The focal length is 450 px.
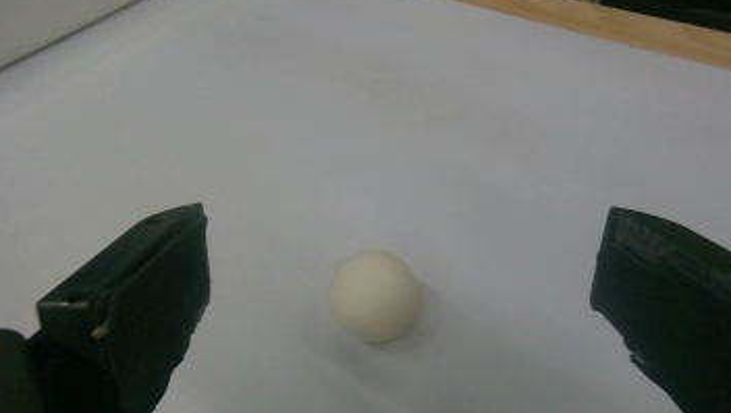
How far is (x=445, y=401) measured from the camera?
0.19 m

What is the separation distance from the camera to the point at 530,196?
0.26 metres

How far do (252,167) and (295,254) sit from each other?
2.93 inches

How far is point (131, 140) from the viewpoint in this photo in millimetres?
304

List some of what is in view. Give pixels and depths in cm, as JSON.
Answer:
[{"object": "ball", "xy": [372, 297], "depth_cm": 18.6}]

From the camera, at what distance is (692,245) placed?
0.07 metres

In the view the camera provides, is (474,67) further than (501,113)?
Yes

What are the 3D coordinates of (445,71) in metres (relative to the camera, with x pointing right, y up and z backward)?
(0.061, 0.103, -0.344)

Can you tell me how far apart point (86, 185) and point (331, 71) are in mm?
189

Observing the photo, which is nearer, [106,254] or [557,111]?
[106,254]

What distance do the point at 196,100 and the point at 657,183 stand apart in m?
0.31

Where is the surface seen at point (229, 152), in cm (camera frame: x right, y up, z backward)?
(-8.9, 3.5, -29.3)

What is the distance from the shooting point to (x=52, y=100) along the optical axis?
33.7 centimetres

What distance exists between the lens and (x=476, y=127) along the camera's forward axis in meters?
0.30

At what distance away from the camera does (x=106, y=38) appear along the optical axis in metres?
0.39

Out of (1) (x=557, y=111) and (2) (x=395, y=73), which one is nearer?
(1) (x=557, y=111)

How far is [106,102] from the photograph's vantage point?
1.091ft

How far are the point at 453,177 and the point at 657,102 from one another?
0.16 metres
